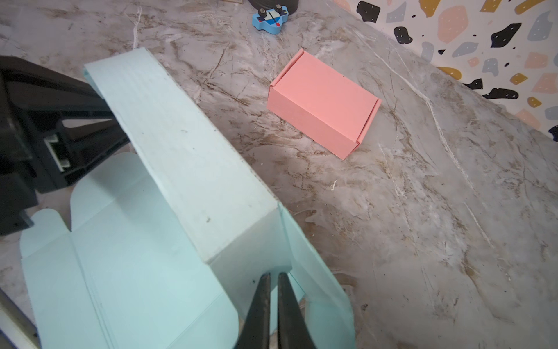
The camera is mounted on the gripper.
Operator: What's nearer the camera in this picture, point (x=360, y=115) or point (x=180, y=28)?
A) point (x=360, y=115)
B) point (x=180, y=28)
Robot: A
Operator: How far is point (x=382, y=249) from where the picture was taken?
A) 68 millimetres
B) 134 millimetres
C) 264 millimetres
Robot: C
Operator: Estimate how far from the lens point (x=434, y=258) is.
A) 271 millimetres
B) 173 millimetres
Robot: A
